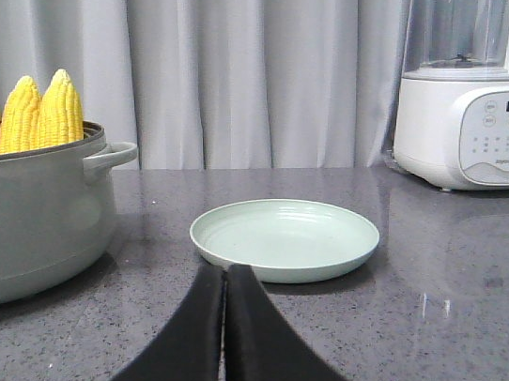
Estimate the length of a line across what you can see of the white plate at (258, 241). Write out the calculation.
True size ≈ 18.7 cm
Edge pixels: (193, 241), (377, 241)
Apparent size = 377 - 193 = 184 px
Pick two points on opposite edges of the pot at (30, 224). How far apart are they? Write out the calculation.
True size ≈ 12.0 cm
Edge pixels: (12, 153), (46, 288)
Apparent size = sqrt((46 - 12)^2 + (288 - 153)^2) = 139 px
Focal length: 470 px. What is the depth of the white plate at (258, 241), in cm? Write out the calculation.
Distance = focal length * true size / apparent size = 470 * 18.7 / 184 = 47.8 cm
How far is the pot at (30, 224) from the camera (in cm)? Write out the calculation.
Distance = focal length * true size / apparent size = 470 * 12.0 / 139 = 40.6 cm
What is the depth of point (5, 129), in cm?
50.3
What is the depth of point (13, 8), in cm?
82.9
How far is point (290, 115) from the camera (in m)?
0.875
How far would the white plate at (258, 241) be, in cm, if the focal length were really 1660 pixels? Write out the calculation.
Distance = focal length * true size / apparent size = 1660 * 18.7 / 184 = 168.7 cm
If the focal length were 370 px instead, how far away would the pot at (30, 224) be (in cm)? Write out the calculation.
Distance = focal length * true size / apparent size = 370 * 12.0 / 139 = 31.9 cm
